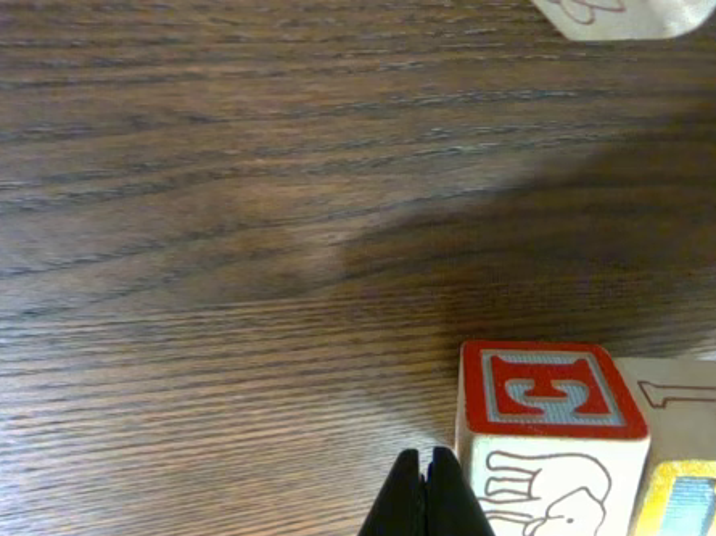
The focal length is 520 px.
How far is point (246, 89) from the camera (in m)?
0.079
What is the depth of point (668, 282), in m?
0.121
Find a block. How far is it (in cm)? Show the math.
Location: (551, 427)
Edges: (462, 460), (642, 460)
Span in pixels = 642 - 462 = 180 px
Actual span ≈ 2.9 cm
Distance = focal length · actual span / span in pixels = 520 · 2.9 / 180 = 8.4 cm
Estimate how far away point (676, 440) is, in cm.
8.8
